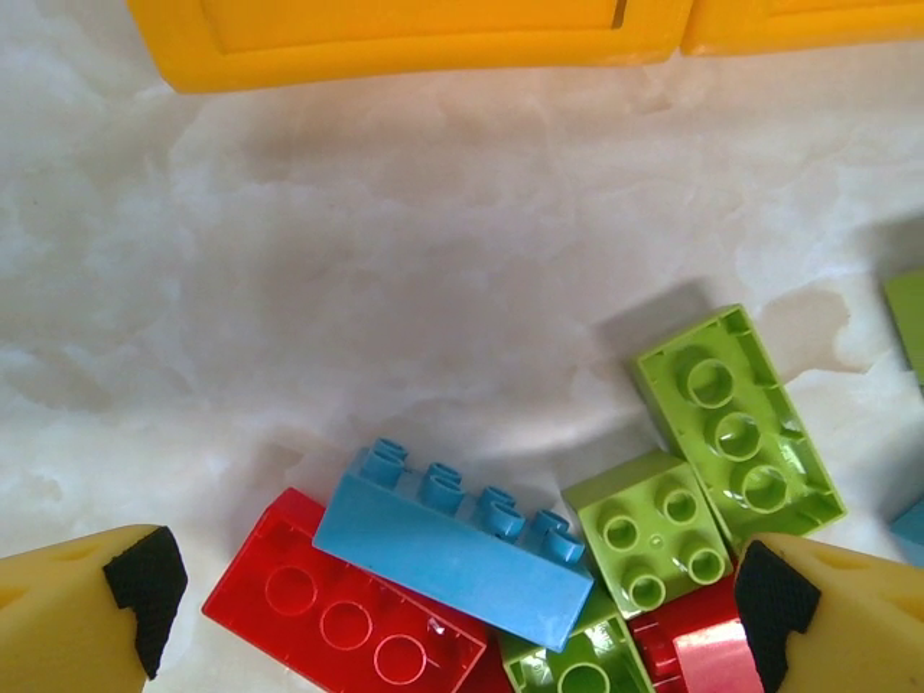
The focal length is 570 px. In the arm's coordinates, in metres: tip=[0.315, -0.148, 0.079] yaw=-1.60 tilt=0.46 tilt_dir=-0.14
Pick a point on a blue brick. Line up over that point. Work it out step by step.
Blue brick: pixel (451, 545)
Spot straight below the gripper: (447, 498)
Offset right in the image ≈ 0.000 m
Offset up in the image ≈ -0.009 m
Image right, in the arm's axes = (cos(yaw), sin(yaw)) = (cos(-1.60), sin(-1.60)) = (-0.029, -1.000)
Image up, in the arm's axes = (-sin(yaw), cos(yaw)) = (1.000, -0.029)
Move = offset right × image right + offset up × image up = 0.000 × (-0.029, -1.000) + (-0.009) × (1.000, -0.029) = (-0.009, 0.000) m
Goal = tip + move = (0.315, -0.148) + (-0.009, 0.000) = (0.306, -0.148) m
Length of the move = √((-0.009)² + 0.000²) = 0.009 m
Lined up already (within 0.02 m)? 0.009 < 0.02, so yes
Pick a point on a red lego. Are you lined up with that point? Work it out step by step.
Red lego: pixel (690, 641)
Spot straight below the gripper: (447, 498)
Offset right in the image ≈ 0.057 m
Offset up in the image ≈ -0.033 m
Image right, in the arm's axes = (cos(yaw), sin(yaw)) = (cos(-1.60), sin(-1.60)) = (-0.029, -1.000)
Image up, in the arm's axes = (-sin(yaw), cos(yaw)) = (1.000, -0.029)
Move = offset right × image right + offset up × image up = 0.057 × (-0.029, -1.000) + (-0.033) × (1.000, -0.029) = (-0.035, -0.056) m
Goal = tip + move = (0.315, -0.148) + (-0.035, -0.056) = (0.280, -0.204) m
Length of the move = √((-0.035)² + (-0.056)²) = 0.066 m
Lined up (within 0.02 m)? 0.066 ≥ 0.02, so no
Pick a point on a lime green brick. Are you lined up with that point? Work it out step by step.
Lime green brick: pixel (653, 534)
Spot straight below the gripper: (447, 498)
Offset right in the image ≈ 0.052 m
Offset up in the image ≈ -0.011 m
Image right, in the arm's axes = (cos(yaw), sin(yaw)) = (cos(-1.60), sin(-1.60)) = (-0.029, -1.000)
Image up, in the arm's axes = (-sin(yaw), cos(yaw)) = (1.000, -0.029)
Move = offset right × image right + offset up × image up = 0.052 × (-0.029, -1.000) + (-0.011) × (1.000, -0.029) = (-0.013, -0.052) m
Goal = tip + move = (0.315, -0.148) + (-0.013, -0.052) = (0.302, -0.200) m
Length of the move = √((-0.013)² + (-0.052)²) = 0.054 m
Lined up (within 0.02 m)? 0.054 ≥ 0.02, so no
